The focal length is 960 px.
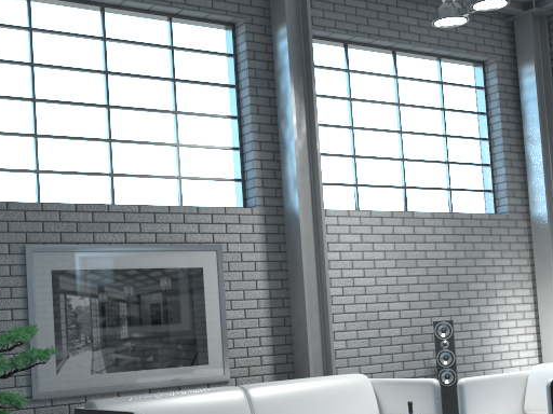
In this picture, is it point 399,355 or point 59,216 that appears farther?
point 399,355

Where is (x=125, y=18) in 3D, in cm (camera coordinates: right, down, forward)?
(-111, -139, 720)

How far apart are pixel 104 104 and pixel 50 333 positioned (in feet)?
5.73

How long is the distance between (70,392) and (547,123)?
521 cm

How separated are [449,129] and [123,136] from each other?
3317 millimetres

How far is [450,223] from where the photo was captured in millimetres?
8491

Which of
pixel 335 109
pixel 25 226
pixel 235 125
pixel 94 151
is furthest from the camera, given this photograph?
pixel 335 109

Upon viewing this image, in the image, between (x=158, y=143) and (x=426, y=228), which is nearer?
(x=158, y=143)

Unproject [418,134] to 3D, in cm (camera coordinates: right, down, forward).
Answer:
(128, -65, 867)

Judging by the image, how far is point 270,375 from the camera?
7.21 m

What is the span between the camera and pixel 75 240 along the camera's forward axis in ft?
21.3

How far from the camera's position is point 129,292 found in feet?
21.8

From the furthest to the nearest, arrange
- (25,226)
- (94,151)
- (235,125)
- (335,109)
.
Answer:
1. (335,109)
2. (235,125)
3. (94,151)
4. (25,226)

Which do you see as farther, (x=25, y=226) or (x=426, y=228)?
(x=426, y=228)

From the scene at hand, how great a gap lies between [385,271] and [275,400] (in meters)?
2.06

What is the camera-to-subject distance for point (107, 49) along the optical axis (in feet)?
23.2

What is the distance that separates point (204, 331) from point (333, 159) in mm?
2022

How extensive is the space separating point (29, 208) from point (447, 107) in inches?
167

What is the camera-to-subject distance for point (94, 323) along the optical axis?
21.2 ft

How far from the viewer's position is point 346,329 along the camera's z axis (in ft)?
25.2

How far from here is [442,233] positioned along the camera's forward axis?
331 inches

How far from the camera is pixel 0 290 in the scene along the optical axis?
20.2ft

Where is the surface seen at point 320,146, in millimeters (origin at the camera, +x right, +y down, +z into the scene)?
(367, -506, 8046)
